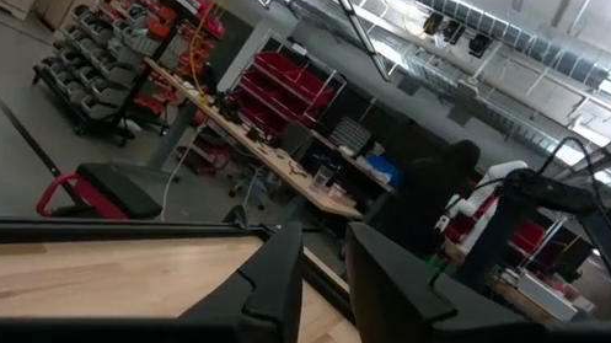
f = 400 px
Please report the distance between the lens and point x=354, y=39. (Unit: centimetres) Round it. Around 495 centimetres
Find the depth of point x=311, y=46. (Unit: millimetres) Around 5092 millimetres
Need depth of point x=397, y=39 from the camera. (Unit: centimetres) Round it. Around 469 centimetres
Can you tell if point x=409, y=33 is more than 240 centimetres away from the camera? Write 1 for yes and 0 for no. 1
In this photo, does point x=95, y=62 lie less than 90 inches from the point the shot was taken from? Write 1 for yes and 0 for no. 0
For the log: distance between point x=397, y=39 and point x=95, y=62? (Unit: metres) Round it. Around 3.25 metres
